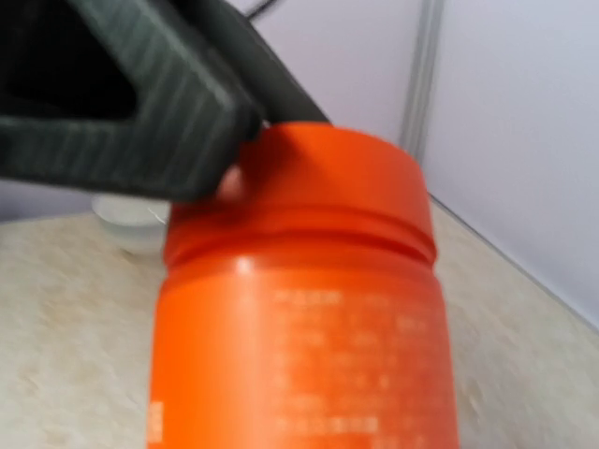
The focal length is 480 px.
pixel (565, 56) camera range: 534 mm
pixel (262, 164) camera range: 72 mm
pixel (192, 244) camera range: 72 mm
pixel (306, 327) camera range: 61 mm
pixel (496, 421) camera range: 384 mm
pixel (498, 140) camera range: 669 mm
